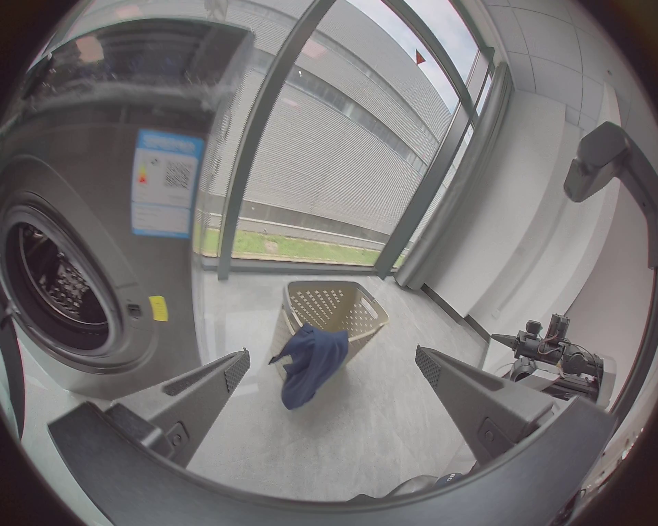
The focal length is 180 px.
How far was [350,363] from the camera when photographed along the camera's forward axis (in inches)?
31.68

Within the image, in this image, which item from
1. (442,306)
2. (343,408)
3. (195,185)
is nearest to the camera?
(195,185)

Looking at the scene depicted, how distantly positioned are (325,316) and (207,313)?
0.557m

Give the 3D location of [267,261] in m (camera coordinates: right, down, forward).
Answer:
(-0.426, -0.009, 1.191)

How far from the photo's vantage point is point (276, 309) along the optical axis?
92.6 cm

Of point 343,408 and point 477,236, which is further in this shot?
point 477,236

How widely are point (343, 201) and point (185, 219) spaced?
118.1cm

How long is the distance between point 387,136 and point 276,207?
92.4 cm

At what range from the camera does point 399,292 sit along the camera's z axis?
1.728 m

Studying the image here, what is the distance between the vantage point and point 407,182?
4.659 ft

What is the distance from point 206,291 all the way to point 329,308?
0.639 m

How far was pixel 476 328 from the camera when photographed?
1669 millimetres

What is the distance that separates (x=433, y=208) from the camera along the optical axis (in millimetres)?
1611

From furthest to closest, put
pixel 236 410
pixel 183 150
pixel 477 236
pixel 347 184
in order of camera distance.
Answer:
pixel 477 236 → pixel 347 184 → pixel 236 410 → pixel 183 150

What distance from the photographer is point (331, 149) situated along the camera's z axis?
3.155ft

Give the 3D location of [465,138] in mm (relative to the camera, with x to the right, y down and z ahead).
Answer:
(1325, -1204, 1220)

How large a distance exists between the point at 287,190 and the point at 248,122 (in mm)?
454

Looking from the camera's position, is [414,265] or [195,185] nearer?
[195,185]

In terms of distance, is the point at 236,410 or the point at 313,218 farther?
the point at 313,218

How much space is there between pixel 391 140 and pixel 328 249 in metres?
0.973

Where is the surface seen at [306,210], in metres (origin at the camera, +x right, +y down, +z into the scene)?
(-0.146, -0.342, 1.138)

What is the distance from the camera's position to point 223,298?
0.830m

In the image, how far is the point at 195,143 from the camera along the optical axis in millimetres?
124
